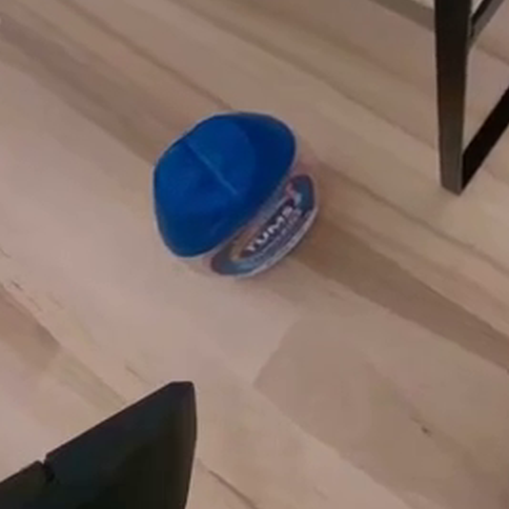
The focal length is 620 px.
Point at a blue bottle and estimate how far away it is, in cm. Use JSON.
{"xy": [235, 189], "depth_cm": 24.3}
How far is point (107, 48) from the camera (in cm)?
36.8
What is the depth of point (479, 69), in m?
0.32
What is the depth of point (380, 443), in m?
0.30
